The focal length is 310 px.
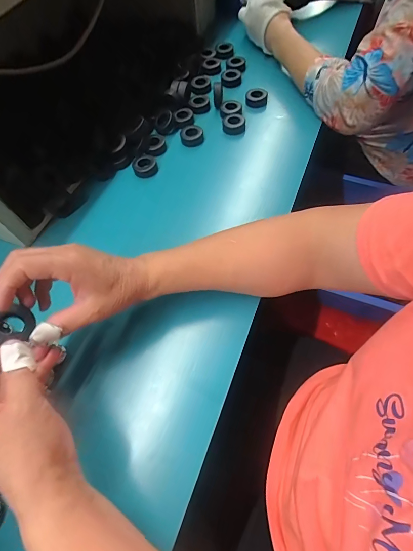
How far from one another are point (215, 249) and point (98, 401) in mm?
215

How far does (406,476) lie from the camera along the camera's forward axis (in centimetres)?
20.9

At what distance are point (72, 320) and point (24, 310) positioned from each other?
1.76 inches

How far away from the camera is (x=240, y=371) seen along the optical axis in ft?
1.819

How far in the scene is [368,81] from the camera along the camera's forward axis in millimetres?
439

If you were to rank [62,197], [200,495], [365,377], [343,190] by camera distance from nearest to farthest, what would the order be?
1. [365,377]
2. [62,197]
3. [200,495]
4. [343,190]

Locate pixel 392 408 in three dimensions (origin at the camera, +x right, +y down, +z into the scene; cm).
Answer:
(14.2, 10.2, 23.9)

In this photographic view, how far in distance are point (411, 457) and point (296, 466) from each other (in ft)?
0.550

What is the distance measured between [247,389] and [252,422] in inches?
2.16

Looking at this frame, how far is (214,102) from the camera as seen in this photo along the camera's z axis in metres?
0.569

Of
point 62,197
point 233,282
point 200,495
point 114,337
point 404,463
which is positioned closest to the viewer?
point 404,463

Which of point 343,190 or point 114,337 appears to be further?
point 343,190

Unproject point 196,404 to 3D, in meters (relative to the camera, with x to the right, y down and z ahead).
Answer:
(-0.010, 0.131, 0.318)

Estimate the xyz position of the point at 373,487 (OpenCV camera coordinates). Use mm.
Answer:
(127, 161, 237)

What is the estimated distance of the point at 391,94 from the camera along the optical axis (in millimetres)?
445

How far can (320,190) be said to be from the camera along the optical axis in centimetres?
72.6

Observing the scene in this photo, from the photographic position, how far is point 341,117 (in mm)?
483

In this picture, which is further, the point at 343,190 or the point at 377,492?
the point at 343,190

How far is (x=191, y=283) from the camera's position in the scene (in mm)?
332

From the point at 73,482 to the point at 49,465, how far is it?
0.023m

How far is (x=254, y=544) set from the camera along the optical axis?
0.465 metres

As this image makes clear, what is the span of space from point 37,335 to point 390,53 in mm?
552
